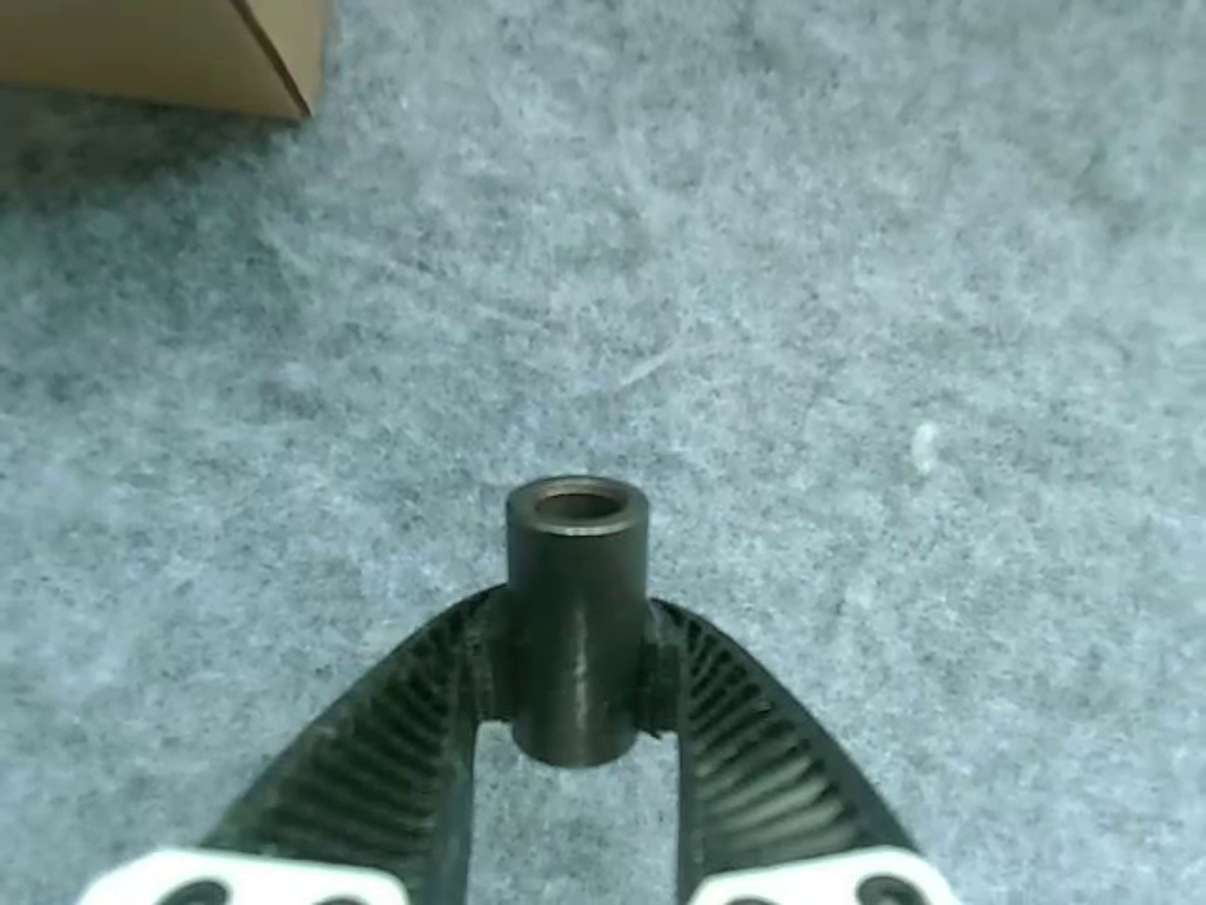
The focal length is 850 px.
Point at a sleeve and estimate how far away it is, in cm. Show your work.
Position in the image: (575, 566)
Endpoints: (576, 475), (581, 766)
Size in the image = √((581 - 576)² + (766 - 475)²) = 291 px
Real size ≈ 3.8 cm
Distance = focal length · real size / size in the image = 850 · 3.8 / 291 = 11.1 cm
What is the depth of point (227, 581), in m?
0.148
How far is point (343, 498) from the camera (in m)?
0.150
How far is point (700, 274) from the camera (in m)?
0.158
